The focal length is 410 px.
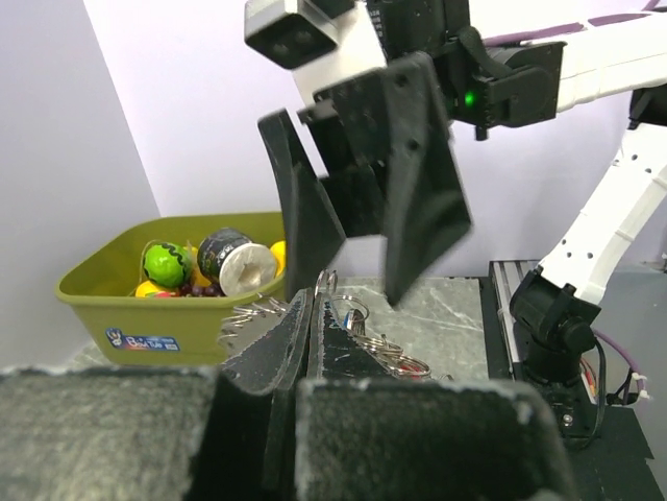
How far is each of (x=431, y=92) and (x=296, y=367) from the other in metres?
0.165

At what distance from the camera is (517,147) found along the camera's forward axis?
0.691 metres

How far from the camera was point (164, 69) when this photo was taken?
0.759 meters

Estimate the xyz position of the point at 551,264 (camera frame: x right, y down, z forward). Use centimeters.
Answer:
(25.6, 1.3, 47.2)

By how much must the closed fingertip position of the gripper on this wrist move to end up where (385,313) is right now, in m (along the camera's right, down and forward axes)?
(0.099, 0.089, 0.569)

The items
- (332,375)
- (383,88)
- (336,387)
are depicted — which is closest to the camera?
(336,387)

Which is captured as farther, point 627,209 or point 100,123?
point 100,123

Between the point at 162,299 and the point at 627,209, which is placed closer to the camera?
the point at 627,209

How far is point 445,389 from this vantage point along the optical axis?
0.107 ft

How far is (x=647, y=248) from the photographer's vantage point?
719mm

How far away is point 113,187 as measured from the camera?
800mm

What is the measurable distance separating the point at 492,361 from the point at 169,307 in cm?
45.9

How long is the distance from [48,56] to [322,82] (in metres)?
0.666

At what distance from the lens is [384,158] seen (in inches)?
9.50

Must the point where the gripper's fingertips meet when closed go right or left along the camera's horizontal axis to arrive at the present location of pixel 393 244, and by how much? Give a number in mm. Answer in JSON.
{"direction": "right", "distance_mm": 36}

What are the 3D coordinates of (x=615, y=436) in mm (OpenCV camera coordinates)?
(321, 208, 457)

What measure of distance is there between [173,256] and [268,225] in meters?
0.174

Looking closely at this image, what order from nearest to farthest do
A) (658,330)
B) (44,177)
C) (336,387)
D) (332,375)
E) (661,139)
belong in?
(336,387)
(332,375)
(661,139)
(658,330)
(44,177)

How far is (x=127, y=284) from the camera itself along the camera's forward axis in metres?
0.765

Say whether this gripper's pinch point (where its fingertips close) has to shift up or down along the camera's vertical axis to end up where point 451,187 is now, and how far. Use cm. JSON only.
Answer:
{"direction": "up", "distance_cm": 5.4}

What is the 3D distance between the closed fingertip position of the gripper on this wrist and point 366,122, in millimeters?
128

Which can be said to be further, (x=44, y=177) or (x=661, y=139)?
(x=44, y=177)

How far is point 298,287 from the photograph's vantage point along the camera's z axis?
238 millimetres

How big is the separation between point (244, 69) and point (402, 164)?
0.627 meters

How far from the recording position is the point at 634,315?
2.040 feet

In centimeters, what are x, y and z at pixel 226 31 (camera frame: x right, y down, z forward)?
(-18.3, -38.4, 70.3)

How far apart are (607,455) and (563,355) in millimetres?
111
